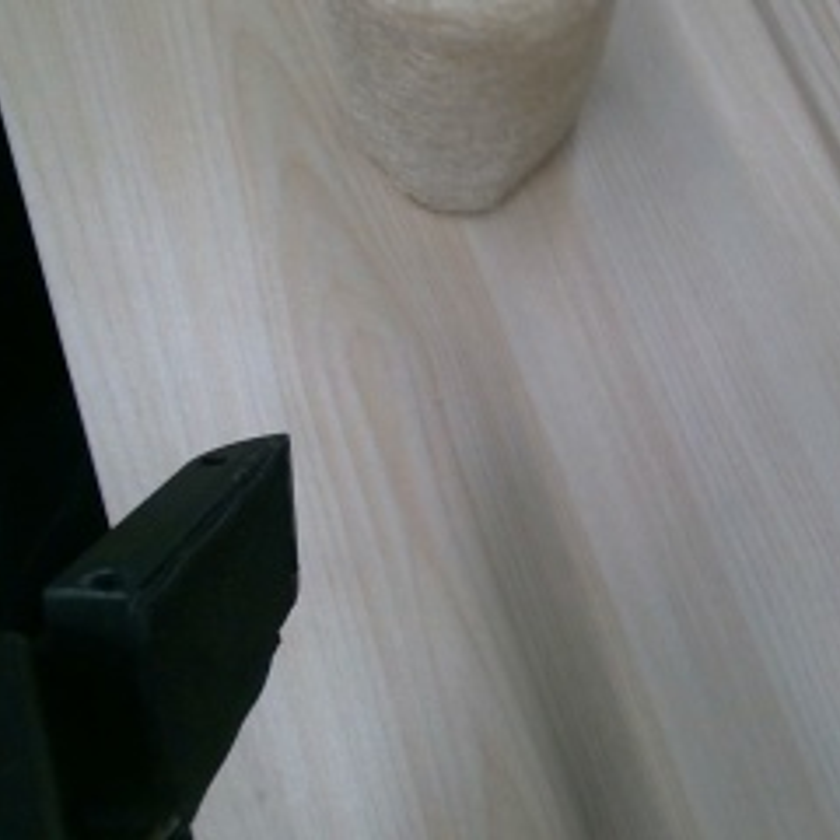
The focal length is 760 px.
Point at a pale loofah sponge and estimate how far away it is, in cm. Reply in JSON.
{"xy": [467, 78], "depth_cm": 14.8}
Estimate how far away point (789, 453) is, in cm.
18.8
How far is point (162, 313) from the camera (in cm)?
19.5
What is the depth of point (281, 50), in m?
0.21
